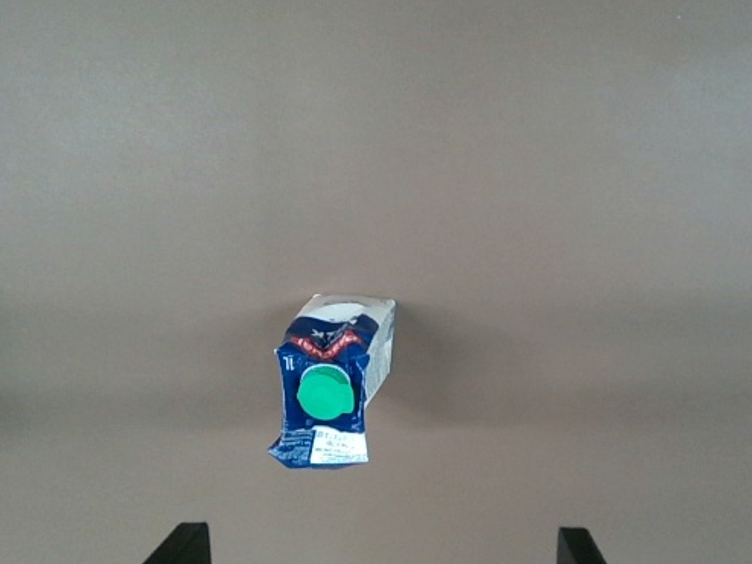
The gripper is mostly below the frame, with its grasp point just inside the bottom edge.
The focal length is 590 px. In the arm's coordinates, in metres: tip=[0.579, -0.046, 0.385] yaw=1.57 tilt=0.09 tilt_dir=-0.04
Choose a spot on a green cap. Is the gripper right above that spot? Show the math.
Green cap: pixel (325, 394)
Spot straight below the gripper: (413, 307)
Gap right in the image ≈ -0.050 m
Gap up in the image ≈ -0.019 m
Image right, in the arm's axes = (cos(yaw), sin(yaw)) = (cos(1.57), sin(1.57)) = (0.001, 1.000)
Image up, in the arm's axes = (-sin(yaw), cos(yaw)) = (-1.000, 0.001)
Move = gap right × image right + gap up × image up = -0.050 × (0.001, 1.000) + (-0.019) × (-1.000, 0.001) = (0.019, -0.050) m
Target = tip + move = (0.579, -0.046) + (0.019, -0.050) = (0.598, -0.096) m
Distance to move = √(0.019² + (-0.050)²) = 0.053 m
Lined up (within 0.02 m)? 0.053 ≥ 0.02, so no
